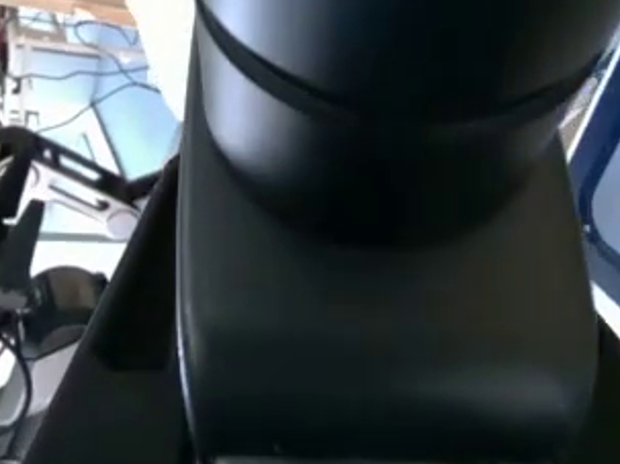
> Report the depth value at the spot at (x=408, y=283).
approx. 68 millimeters
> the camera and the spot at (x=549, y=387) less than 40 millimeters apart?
no
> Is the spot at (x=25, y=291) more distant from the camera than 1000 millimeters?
no
